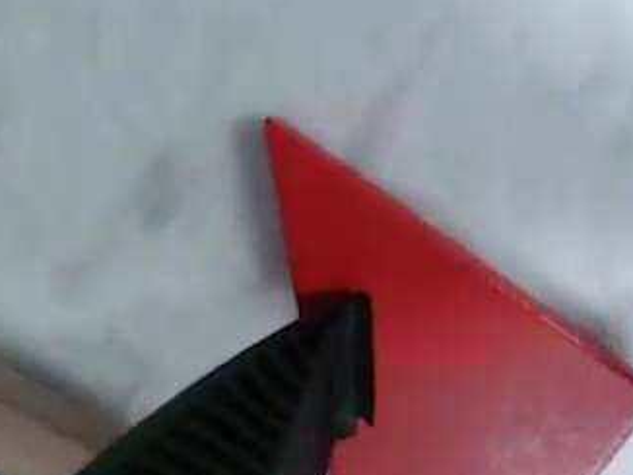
### what is distance of pixel (569, 229) to the camera
12.8 cm.

### How far off is the red triangle seen at (451, 433) from whoever took this picture?
12.8 cm.

### Distance of pixel (624, 92) from the lens?
12.3 cm.

### So how far away from us is pixel (534, 18) in this picture?
12.0 cm.

